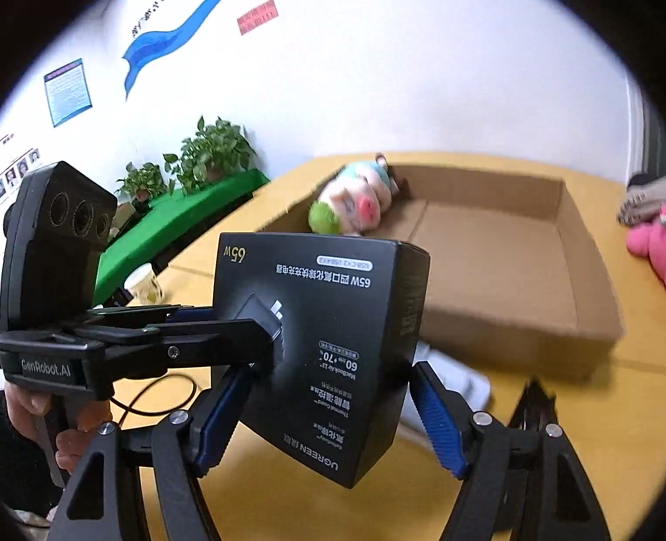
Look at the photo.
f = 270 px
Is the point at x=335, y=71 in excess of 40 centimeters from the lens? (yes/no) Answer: Yes.
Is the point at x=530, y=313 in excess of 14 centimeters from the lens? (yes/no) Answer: Yes.
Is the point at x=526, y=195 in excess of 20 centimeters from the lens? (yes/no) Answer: Yes.
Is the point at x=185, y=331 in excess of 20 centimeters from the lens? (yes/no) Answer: No.
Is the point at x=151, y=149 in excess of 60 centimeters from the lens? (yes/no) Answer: Yes.
